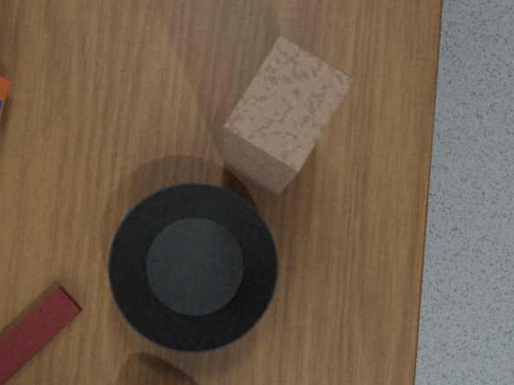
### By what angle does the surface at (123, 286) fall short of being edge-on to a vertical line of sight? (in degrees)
31

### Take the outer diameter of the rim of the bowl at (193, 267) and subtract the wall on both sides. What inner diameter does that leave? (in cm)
11.5

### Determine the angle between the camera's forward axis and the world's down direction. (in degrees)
5

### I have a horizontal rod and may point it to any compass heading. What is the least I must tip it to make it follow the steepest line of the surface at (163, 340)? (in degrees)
59

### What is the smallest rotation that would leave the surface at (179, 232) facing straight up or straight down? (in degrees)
0

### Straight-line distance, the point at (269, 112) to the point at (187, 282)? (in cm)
21.3

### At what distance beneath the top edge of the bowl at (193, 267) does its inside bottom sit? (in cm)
3.6

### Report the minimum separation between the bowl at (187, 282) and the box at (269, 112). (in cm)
1.6

